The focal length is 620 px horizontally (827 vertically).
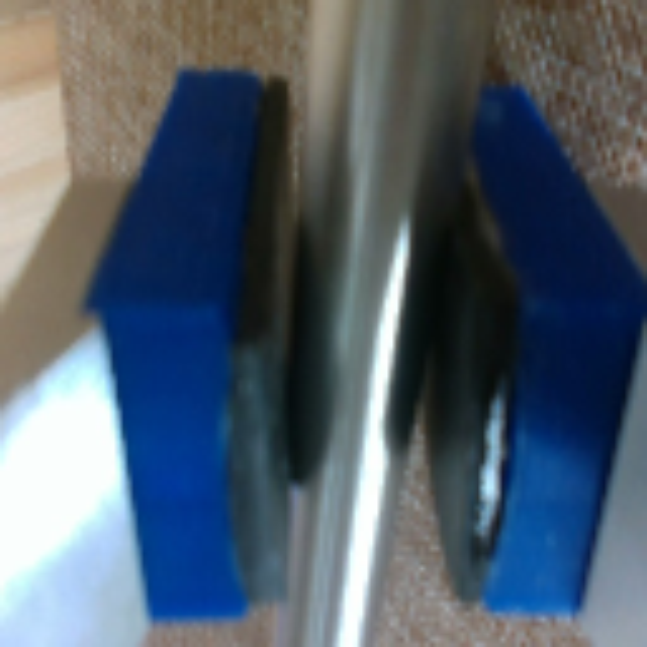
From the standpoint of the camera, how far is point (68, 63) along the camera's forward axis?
1.331ft

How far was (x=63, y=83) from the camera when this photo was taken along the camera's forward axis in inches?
16.35

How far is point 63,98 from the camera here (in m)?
0.421

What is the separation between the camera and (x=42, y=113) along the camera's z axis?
1.366 ft

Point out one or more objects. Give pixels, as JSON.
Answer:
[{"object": "clamp", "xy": [391, 356]}]

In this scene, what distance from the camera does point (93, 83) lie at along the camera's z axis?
1.303 ft

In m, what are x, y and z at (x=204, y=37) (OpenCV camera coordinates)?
(-0.060, -0.107, 0.315)

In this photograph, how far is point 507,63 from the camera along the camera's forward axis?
211 millimetres

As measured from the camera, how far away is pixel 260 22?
0.286 meters

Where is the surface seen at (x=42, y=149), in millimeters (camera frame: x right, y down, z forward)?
(-190, -87, 426)

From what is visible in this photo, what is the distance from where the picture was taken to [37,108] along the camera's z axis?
41.2 cm
